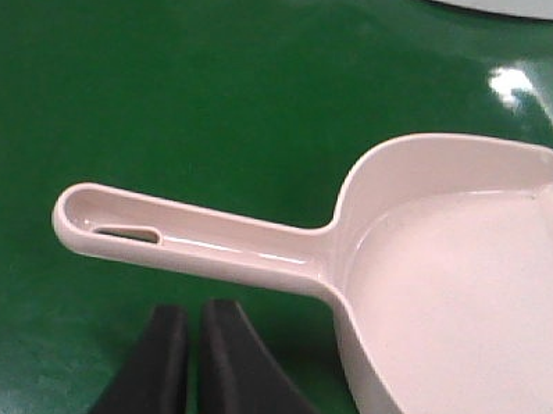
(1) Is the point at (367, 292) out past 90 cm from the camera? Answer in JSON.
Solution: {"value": false}
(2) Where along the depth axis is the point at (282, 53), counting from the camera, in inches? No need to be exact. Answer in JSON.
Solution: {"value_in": 20}
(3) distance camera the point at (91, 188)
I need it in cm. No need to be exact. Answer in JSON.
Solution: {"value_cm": 28}
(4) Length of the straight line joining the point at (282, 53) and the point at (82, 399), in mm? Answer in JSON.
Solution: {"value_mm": 299}
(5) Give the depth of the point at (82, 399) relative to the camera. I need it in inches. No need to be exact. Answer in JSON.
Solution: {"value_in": 13}
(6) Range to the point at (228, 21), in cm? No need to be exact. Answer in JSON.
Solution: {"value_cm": 54}
